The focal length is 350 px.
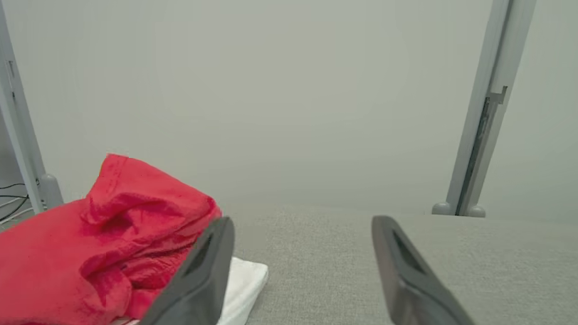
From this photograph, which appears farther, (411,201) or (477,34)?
(411,201)

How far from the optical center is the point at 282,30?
0.716m

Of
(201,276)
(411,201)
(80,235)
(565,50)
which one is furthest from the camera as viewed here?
(411,201)

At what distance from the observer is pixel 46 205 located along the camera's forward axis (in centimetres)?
93.7

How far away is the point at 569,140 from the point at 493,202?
19.3cm

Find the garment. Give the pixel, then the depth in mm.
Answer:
(55,264), 241 mm

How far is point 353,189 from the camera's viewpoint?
2.647ft

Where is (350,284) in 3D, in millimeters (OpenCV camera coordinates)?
(58, 114, 312)

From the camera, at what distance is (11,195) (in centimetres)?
133.8

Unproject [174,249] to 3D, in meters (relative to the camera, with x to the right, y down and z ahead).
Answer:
(-0.093, 0.072, 0.287)

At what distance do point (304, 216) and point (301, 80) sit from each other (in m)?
0.367

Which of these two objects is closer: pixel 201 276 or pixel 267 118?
pixel 201 276

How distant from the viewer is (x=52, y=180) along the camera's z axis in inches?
35.76

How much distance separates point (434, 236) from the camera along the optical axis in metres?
0.405

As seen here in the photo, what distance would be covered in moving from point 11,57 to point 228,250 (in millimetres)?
959

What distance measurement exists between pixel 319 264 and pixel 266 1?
0.547 meters

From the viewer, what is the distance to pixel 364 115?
29.42 inches

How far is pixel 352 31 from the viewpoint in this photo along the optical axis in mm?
698
